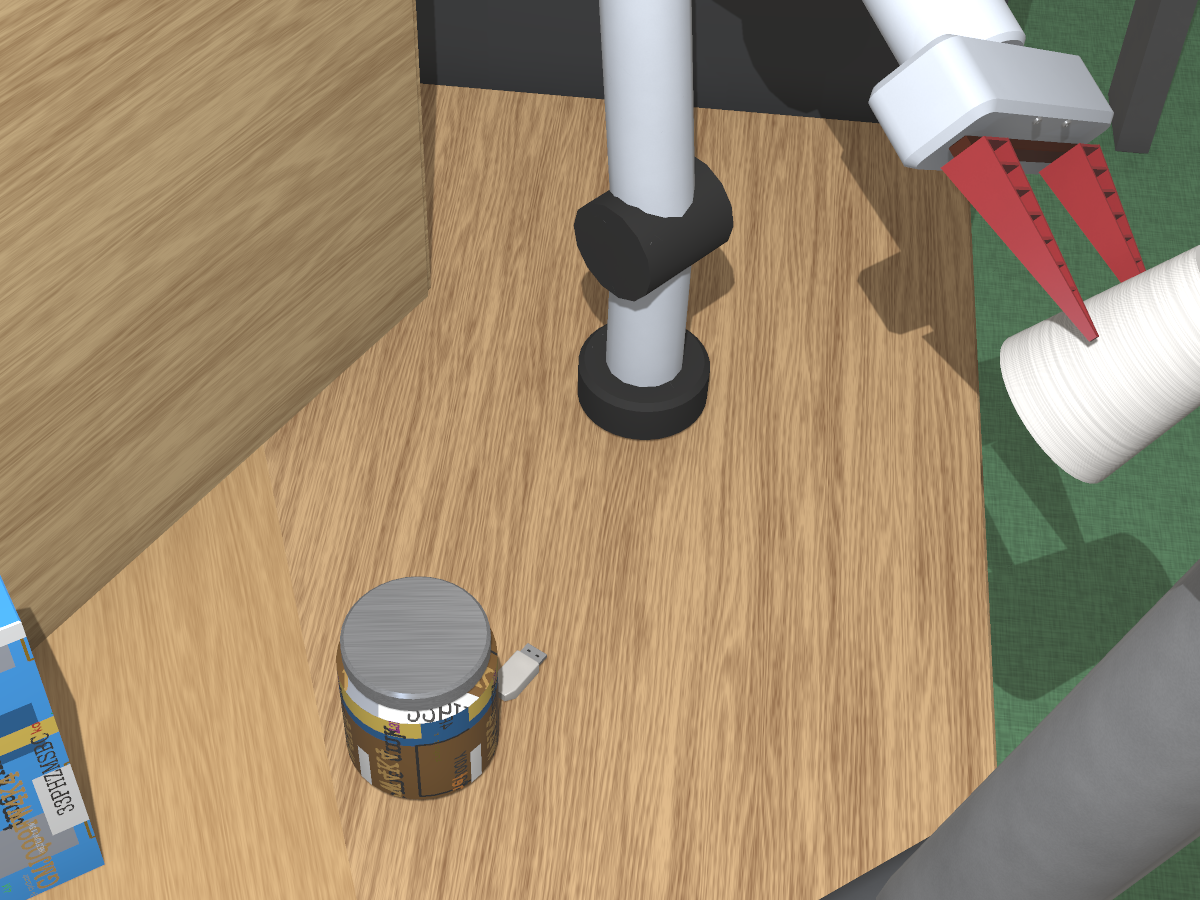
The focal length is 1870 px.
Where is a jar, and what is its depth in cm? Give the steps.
Location: (419, 687)
Edge pixels: (415, 576), (420, 798)
Apparent size = √((420 - 415)² + (798 - 576)²) = 222 px
Physical size ≈ 12.4 cm
Distance = focal length × physical size / apparent size = 1870 × 12.4 / 222 = 104.5 cm
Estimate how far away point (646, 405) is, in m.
1.19
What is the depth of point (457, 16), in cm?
141.9
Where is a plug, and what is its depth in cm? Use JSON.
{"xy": [519, 672], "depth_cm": 108.5}
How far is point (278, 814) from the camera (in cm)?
103.0
